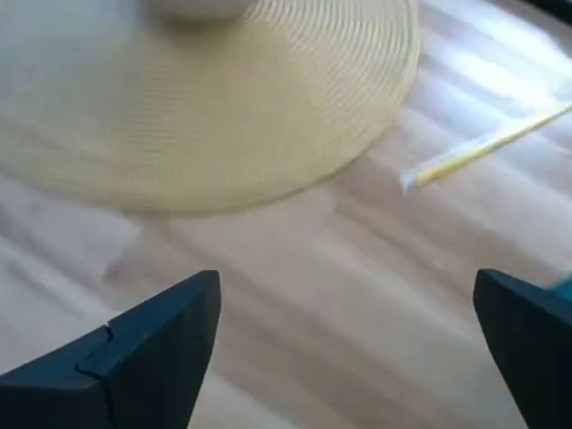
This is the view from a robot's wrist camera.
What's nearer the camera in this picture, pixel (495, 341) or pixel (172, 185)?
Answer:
It looks like pixel (495, 341) is nearer.
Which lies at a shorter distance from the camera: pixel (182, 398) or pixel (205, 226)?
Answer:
Pixel (182, 398) is nearer the lens.
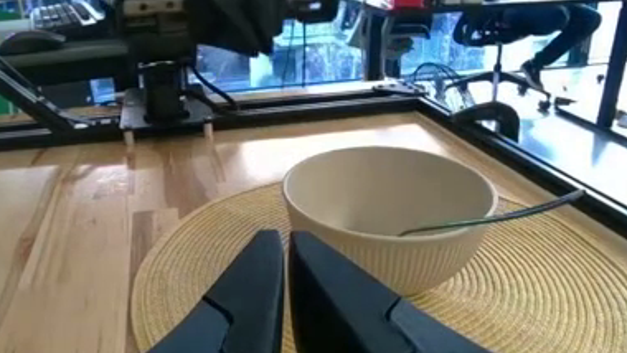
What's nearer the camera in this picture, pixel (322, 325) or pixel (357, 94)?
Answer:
It looks like pixel (322, 325) is nearer.
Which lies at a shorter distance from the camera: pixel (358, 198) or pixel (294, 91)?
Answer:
Pixel (358, 198) is nearer the lens.
